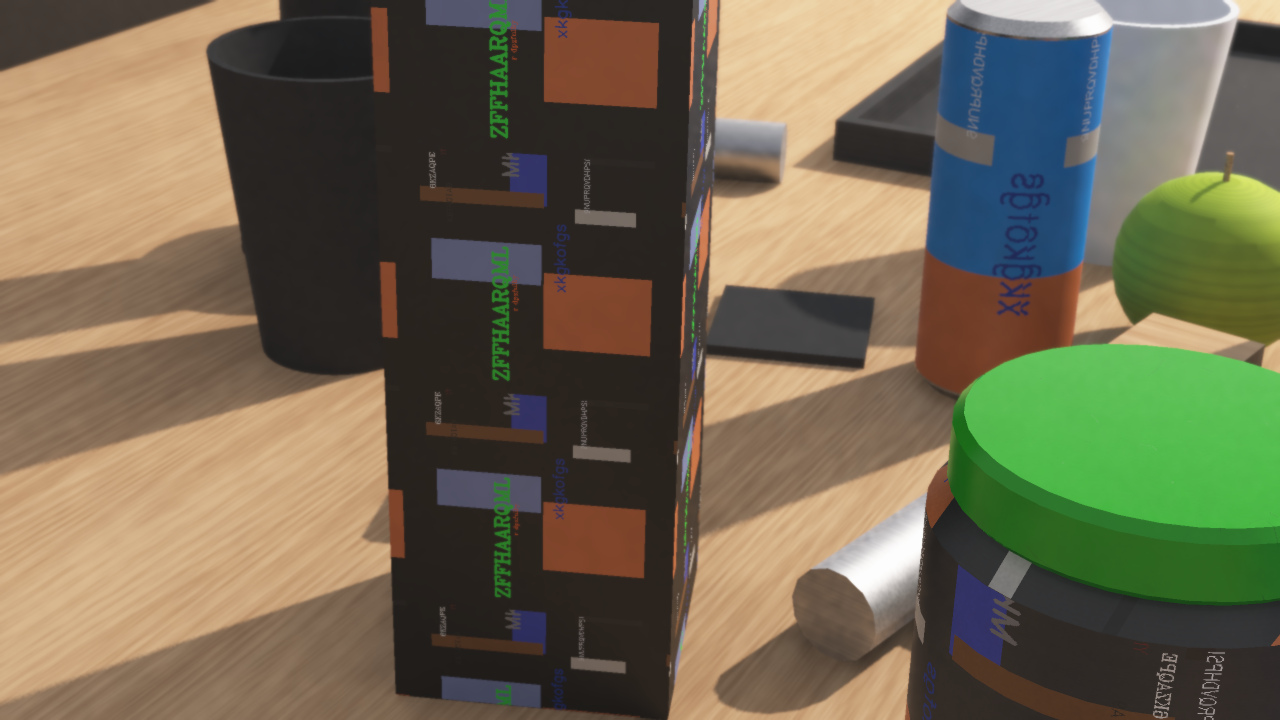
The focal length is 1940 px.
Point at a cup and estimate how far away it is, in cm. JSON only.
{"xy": [305, 185], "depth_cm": 63.4}
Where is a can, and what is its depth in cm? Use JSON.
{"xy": [1009, 183], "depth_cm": 62.2}
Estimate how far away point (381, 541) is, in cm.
56.8
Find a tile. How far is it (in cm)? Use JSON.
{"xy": [791, 326], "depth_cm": 70.8}
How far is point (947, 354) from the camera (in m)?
0.656
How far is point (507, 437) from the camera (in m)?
0.462
